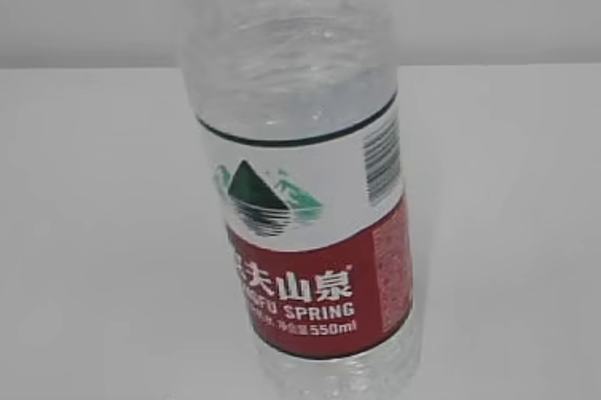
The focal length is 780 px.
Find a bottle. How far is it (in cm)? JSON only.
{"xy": [289, 64], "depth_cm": 21.2}
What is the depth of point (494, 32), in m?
0.510
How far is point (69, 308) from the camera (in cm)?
35.5
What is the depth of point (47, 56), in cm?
55.5
